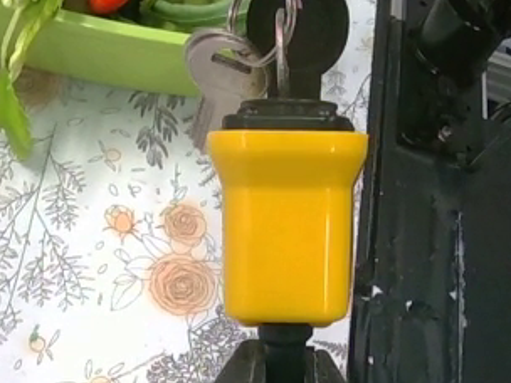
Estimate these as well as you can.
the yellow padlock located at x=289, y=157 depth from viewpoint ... 11 centimetres.
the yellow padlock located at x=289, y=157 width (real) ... 2 centimetres.
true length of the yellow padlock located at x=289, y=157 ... 4 centimetres.
